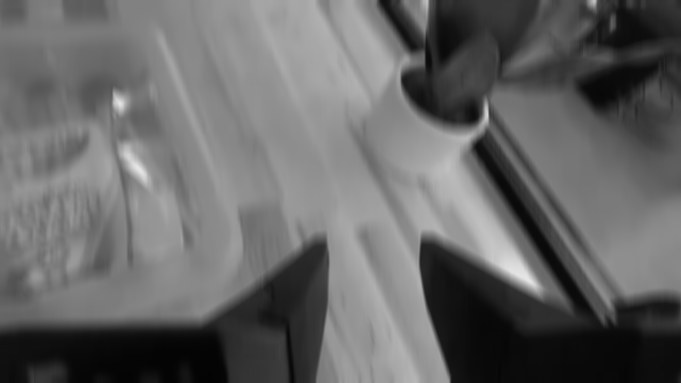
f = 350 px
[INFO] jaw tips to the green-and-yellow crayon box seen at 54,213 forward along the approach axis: 8.2 centimeters
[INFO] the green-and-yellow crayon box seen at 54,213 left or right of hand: left
